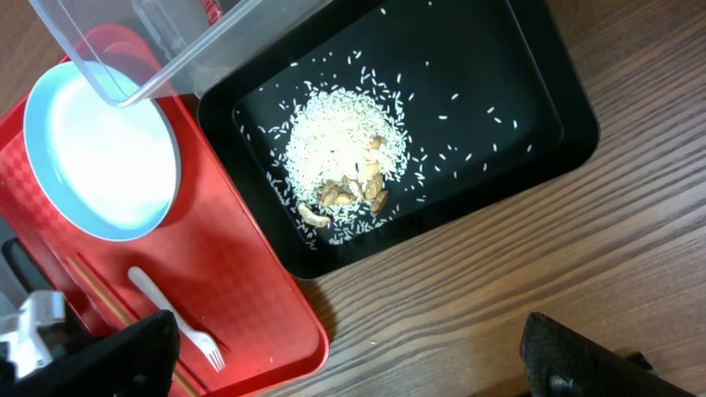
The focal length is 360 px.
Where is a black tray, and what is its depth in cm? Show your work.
Position in the image: (489, 43)
Opposite edges: (233, 178), (560, 39)
Size in pixels = √((560 - 233)² + (178 - 39)²) = 355 px
Real size ≈ 27.7 cm
Depth = focal length × real size / size in pixels = 360 × 27.7 / 355 = 28.1 cm
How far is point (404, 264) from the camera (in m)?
0.341
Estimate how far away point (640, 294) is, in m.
0.299
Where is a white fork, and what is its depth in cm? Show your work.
Position in the image: (202, 340)
Opposite edges: (131, 267), (224, 364)
Size in pixels = √((224 - 131)² + (364 - 267)²) = 134 px
Real size ≈ 15.9 cm
Depth = focal length × real size / size in pixels = 360 × 15.9 / 134 = 42.7 cm
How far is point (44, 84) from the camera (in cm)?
35.4
